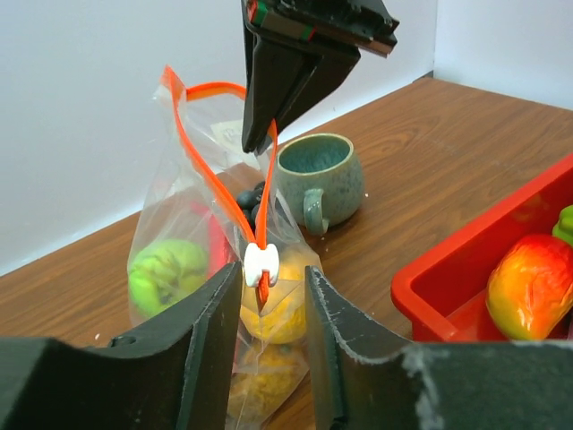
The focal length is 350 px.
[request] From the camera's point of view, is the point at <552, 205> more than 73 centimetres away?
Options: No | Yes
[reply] No
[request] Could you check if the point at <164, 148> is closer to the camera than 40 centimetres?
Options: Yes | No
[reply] No
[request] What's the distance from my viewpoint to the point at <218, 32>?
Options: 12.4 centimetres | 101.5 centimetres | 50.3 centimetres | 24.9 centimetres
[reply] 50.3 centimetres
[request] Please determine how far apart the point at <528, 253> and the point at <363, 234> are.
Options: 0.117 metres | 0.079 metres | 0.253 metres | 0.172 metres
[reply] 0.172 metres
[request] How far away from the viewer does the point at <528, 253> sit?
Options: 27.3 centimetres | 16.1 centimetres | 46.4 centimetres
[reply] 27.3 centimetres
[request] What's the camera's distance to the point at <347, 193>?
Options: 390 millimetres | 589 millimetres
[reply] 390 millimetres
